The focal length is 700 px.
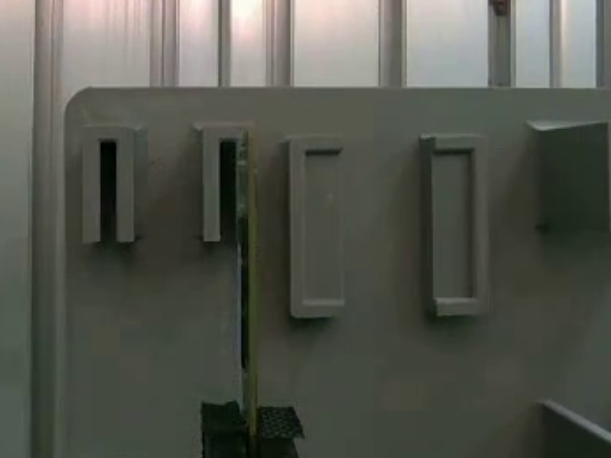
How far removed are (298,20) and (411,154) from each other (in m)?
0.060

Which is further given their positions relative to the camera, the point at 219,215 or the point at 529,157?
the point at 529,157

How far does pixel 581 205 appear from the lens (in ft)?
0.750

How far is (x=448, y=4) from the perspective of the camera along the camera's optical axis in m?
0.250

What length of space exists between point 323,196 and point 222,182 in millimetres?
33

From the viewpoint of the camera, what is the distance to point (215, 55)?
0.235m

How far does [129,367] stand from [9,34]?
4.70 inches

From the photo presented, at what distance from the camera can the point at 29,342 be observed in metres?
0.229

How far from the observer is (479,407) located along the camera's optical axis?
0.831 feet

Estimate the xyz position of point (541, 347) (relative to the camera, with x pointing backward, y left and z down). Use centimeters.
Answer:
(-25.6, -7.9, 4.0)

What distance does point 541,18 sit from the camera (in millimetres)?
257

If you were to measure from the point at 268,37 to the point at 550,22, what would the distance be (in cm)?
10.2

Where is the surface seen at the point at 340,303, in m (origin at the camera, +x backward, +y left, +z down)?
(-0.230, -0.011, 0.024)

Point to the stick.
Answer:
(245, 245)

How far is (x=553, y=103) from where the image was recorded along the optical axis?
0.827ft

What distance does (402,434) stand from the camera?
249 mm

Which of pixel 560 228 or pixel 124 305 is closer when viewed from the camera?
pixel 124 305

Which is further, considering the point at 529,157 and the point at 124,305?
the point at 529,157
